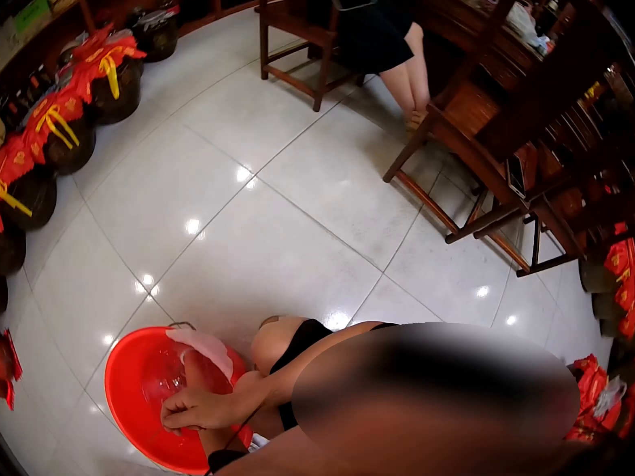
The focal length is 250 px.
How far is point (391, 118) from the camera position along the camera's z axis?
1.076m

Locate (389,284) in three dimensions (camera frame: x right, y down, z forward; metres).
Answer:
(0.252, 0.160, 0.833)

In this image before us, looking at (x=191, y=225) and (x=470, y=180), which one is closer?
(x=191, y=225)

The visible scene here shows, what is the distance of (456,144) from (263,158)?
2.274 feet

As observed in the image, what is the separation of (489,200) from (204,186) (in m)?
1.193

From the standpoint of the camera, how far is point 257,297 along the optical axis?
0.785 meters

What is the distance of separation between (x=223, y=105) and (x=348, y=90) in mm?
619

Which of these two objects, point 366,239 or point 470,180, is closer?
point 366,239

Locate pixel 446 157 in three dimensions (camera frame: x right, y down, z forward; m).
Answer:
(0.629, -0.384, 1.038)

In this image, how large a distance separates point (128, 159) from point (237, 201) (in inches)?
21.35

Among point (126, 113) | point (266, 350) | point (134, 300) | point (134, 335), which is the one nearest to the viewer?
point (266, 350)

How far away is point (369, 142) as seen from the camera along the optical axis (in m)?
1.036

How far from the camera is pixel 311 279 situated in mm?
808

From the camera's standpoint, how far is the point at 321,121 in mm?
1024

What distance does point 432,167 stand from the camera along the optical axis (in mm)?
1012

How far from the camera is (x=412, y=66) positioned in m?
0.735

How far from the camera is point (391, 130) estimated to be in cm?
105.9

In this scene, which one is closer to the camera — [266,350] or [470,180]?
[266,350]

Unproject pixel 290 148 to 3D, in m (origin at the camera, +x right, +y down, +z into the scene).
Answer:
(-0.107, -0.359, 0.953)

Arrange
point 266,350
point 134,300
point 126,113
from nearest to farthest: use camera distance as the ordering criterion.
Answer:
point 266,350 < point 134,300 < point 126,113

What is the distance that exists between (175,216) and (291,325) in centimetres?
61.8

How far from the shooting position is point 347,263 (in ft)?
2.762

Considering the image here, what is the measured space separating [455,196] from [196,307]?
1.128 m
